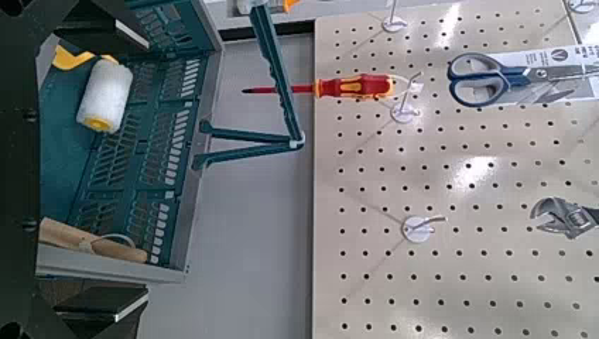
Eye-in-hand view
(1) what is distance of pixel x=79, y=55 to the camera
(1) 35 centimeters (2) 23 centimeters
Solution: 1
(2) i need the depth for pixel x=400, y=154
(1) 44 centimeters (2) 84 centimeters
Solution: 1
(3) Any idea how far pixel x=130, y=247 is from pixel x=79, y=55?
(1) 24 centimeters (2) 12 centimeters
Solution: 1
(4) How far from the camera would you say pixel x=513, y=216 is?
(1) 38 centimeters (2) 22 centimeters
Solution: 1
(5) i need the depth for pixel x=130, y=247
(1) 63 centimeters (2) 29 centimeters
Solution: 2
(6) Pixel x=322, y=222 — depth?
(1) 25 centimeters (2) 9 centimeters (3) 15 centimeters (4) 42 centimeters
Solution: 4
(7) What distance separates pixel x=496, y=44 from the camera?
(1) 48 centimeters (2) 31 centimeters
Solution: 1
